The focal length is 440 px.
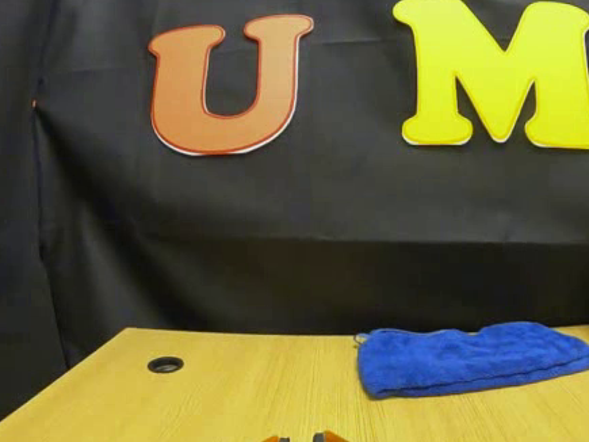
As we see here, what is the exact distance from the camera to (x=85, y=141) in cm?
74.2

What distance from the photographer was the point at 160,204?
71.1 centimetres

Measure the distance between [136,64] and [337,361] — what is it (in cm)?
69.8

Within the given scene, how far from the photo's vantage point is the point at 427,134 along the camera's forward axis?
24.82 inches

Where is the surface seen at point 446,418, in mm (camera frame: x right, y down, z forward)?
(165, 240, 404)

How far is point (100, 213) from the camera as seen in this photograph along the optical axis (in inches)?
29.57

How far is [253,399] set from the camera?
47.1cm

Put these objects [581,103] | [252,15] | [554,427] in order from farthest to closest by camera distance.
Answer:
1. [252,15]
2. [581,103]
3. [554,427]

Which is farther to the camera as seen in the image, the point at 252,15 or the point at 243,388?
the point at 252,15

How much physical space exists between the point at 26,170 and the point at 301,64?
0.564 metres

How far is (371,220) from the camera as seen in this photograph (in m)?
0.642

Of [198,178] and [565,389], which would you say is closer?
[565,389]

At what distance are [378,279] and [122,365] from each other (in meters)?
0.411

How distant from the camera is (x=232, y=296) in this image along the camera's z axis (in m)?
0.702

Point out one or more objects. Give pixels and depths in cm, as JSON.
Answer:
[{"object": "folded blue towel", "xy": [473, 358], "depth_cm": 50.0}]

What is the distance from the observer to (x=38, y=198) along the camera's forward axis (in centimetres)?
75.3

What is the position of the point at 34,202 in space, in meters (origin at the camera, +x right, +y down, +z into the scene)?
(-0.511, -0.053, 0.744)

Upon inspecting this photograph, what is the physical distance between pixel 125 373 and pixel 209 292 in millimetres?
224
